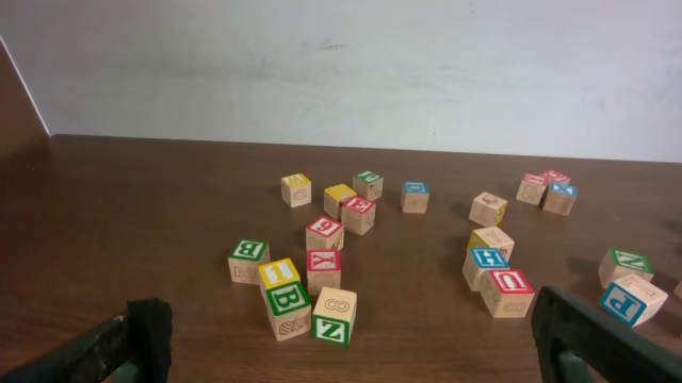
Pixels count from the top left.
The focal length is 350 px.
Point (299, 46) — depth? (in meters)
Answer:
about 0.543 m
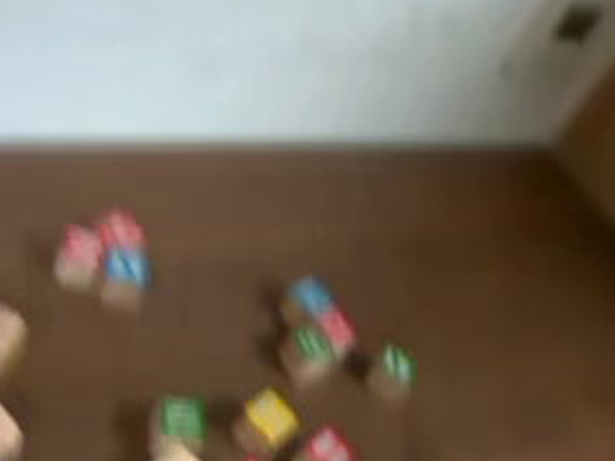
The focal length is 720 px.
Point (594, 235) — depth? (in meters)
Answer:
about 0.995 m
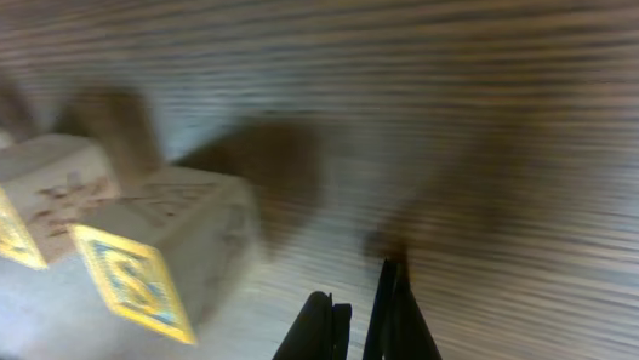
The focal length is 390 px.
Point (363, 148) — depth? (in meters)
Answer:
about 0.082 m
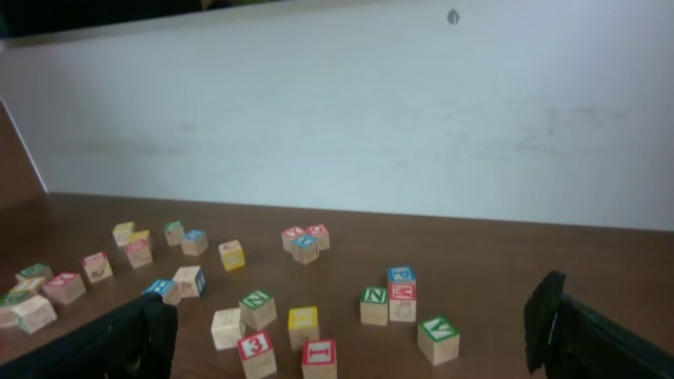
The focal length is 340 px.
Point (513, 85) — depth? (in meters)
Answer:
about 0.522 m
